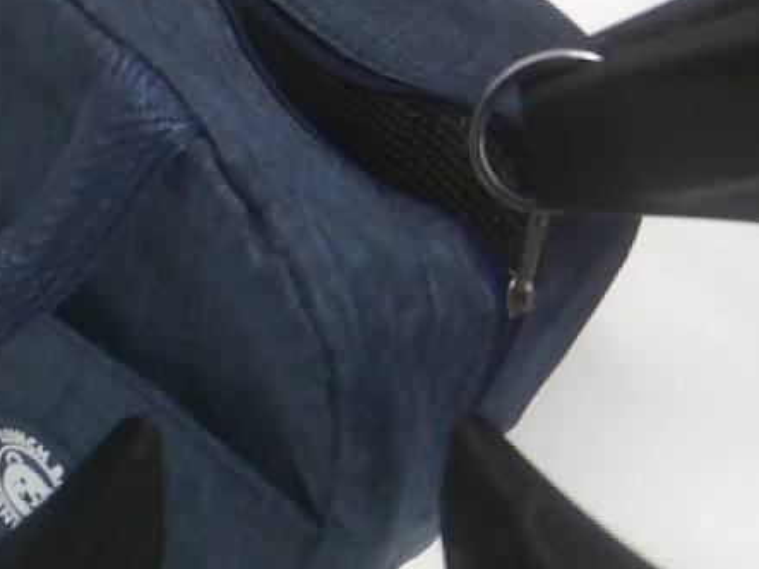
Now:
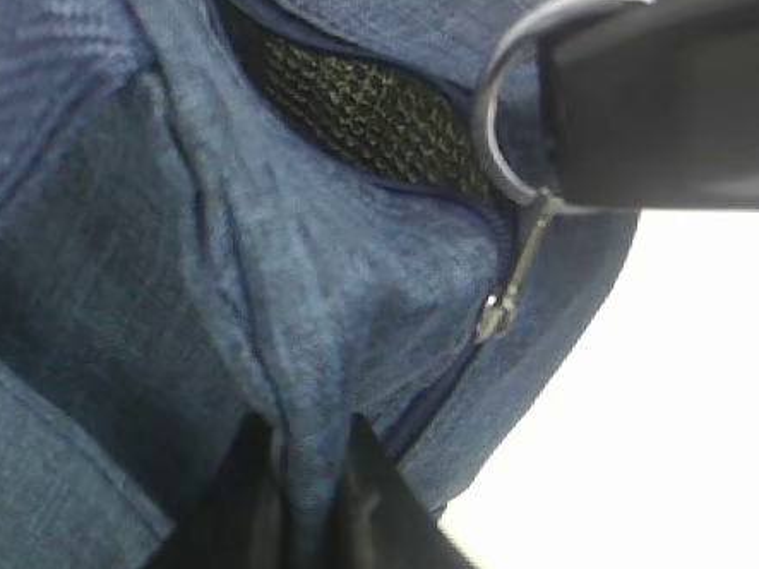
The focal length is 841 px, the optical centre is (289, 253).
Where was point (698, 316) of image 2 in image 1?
[751, 315]
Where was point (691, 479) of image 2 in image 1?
[726, 464]
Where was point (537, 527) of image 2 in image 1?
[571, 494]
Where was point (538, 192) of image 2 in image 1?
[528, 199]
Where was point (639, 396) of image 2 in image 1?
[683, 386]
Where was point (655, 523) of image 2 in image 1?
[686, 501]
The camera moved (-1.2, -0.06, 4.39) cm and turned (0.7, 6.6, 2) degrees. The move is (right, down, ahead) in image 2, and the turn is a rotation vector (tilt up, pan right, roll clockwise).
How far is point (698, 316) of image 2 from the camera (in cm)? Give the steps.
Match in image 1: (751, 315)
Lens distortion: small
With the camera's turn undone = (751, 315) rotated by (-0.7, -6.6, -2) degrees = (634, 308)
Disparity in x = 634 - 698 = -64 px
Pixels from centre = 634 - 289 = 345 px
Depth = (focal length * move right - pixels from centre * move ahead) / disparity = (841 * (-1.2) - 345 * 4.39) / (-64) = (-1009.2 - 1514.55) / (-64) = -2523.75 / (-64) = 39.4 cm
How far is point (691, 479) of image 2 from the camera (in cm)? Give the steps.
Match in image 1: (726, 464)
Lens distortion: small
With the camera's turn undone = (726, 464) rotated by (-0.7, -6.6, -2) degrees = (617, 451)
Disparity in x = 617 - 691 = -74 px
Pixels from centre = 617 - 289 = 328 px
Depth = (focal length * move right - pixels from centre * move ahead) / disparity = (841 * (-1.2) - 328 * 4.39) / (-74) = (-1009.2 - 1439.92) / (-74) = -2449.12 / (-74) = 33.1 cm
